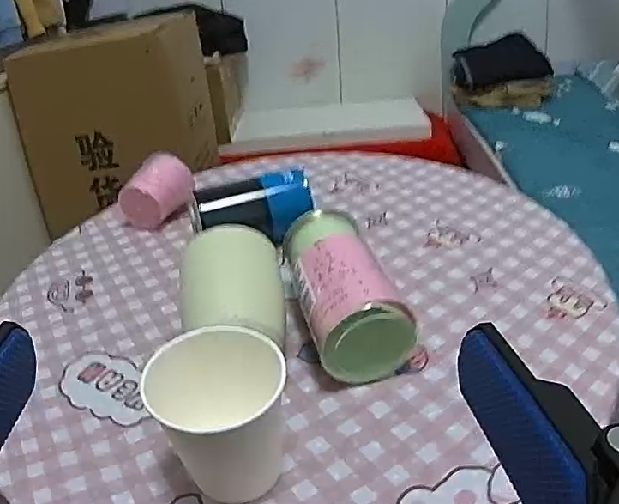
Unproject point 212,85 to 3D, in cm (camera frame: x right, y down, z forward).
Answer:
(-28.9, -49.8, 151.7)

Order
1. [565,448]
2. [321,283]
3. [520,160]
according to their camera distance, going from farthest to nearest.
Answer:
[520,160], [321,283], [565,448]

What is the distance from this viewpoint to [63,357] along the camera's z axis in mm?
397

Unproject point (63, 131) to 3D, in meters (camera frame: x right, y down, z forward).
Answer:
(-0.608, -0.290, 1.192)

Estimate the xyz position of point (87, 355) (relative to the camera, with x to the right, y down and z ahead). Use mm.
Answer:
(-176, 89, 399)

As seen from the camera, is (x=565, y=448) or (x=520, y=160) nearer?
(x=565, y=448)

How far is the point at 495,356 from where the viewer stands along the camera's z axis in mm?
105

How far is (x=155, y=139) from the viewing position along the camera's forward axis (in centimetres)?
121.0

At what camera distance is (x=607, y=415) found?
302mm

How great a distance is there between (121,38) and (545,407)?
1196 mm

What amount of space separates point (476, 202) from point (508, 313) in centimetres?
18.7

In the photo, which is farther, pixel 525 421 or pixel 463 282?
pixel 463 282

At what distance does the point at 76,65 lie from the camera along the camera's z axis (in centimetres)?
109.6

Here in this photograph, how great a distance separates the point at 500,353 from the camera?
105 millimetres

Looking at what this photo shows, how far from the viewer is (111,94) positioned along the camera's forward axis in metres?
1.138

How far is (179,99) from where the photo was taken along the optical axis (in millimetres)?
1197

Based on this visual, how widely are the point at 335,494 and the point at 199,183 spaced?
0.462 metres

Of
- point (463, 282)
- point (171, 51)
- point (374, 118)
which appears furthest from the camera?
point (374, 118)

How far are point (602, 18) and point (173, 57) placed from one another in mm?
1612

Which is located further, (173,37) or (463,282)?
(173,37)

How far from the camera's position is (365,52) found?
5.883 feet

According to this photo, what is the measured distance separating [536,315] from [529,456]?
1.112 ft

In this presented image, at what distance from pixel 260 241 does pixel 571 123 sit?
1386mm
